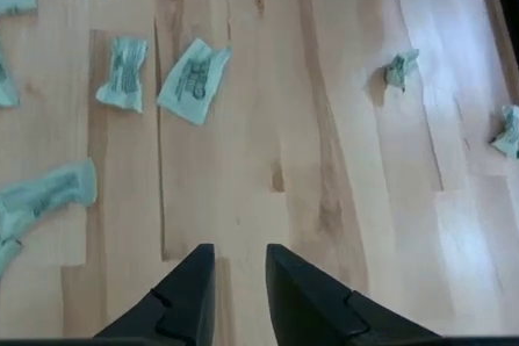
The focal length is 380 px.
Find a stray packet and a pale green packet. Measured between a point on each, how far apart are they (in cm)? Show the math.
Stray packet: pixel (193, 80), depth ≈ 25.6 cm
Pale green packet: pixel (120, 93), depth ≈ 23.6 cm
Offset in the image plane ≈ 4.7 cm
Depth offset = 25.6 - 23.6 = 2.0 cm
Total distance = sqrt(offset in the image plane^2 + depth offset^2) = sqrt(4.7^2 + 2.0^2) = 5.1 cm
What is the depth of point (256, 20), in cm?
29.0
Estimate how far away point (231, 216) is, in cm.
24.7
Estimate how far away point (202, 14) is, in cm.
27.7
